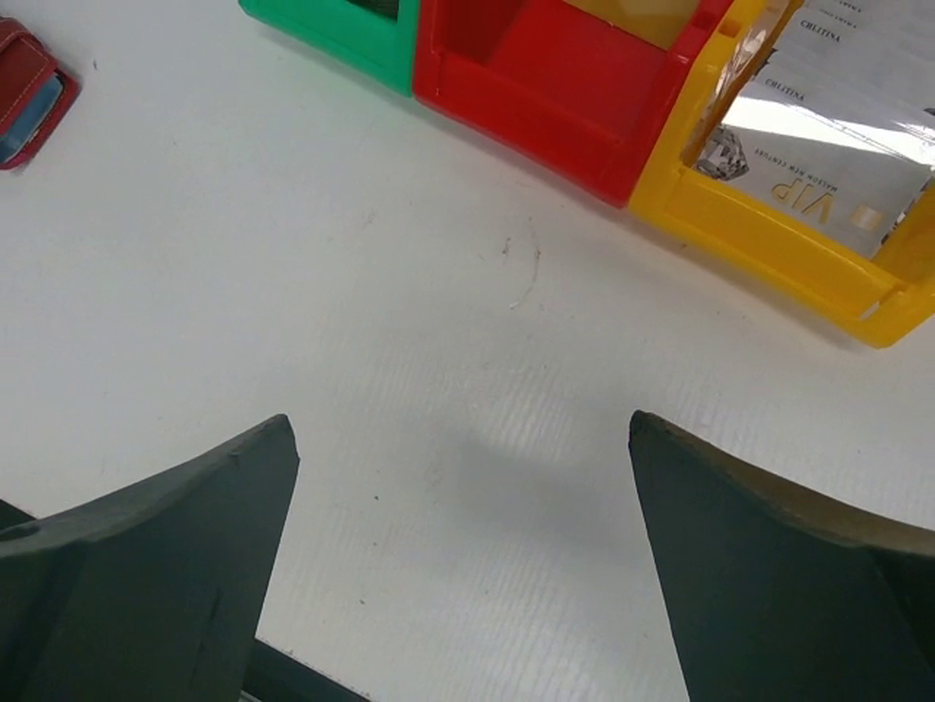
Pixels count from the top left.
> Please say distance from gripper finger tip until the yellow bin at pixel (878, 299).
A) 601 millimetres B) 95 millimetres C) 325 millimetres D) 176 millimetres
D
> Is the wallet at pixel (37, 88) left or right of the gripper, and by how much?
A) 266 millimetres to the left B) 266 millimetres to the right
A
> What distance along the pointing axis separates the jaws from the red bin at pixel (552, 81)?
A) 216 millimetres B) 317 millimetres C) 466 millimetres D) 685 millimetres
A
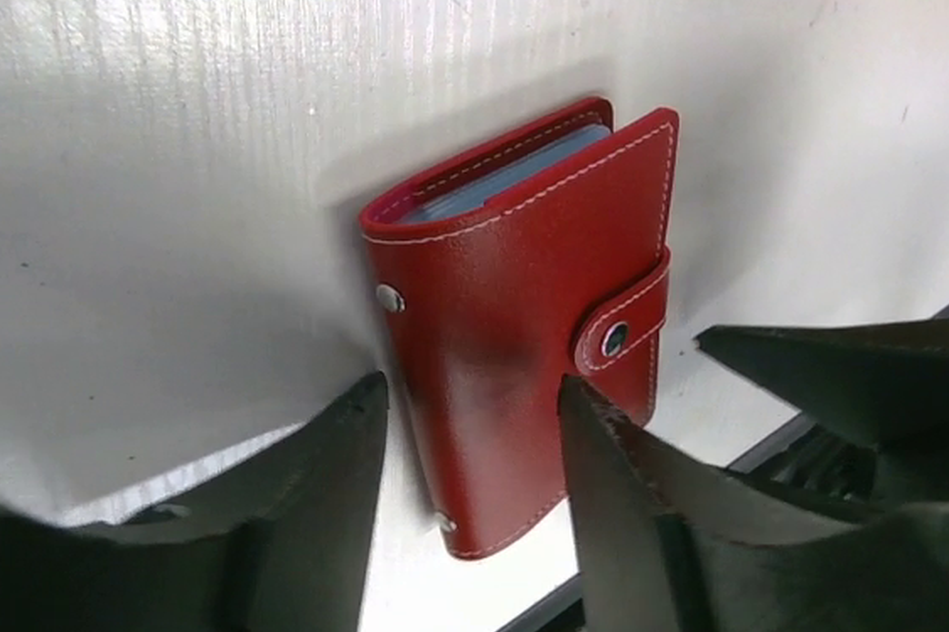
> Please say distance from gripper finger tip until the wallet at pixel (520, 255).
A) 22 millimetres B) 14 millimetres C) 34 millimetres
C
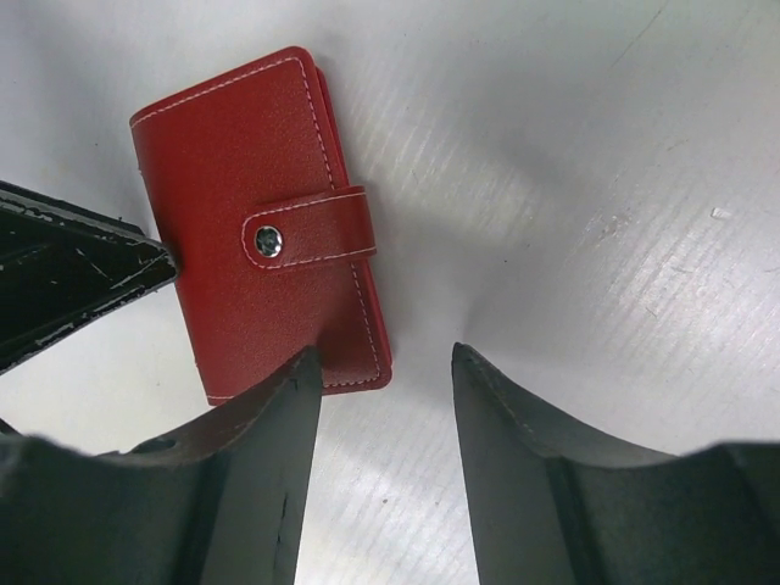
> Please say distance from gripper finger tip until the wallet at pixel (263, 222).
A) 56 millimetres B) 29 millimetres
A
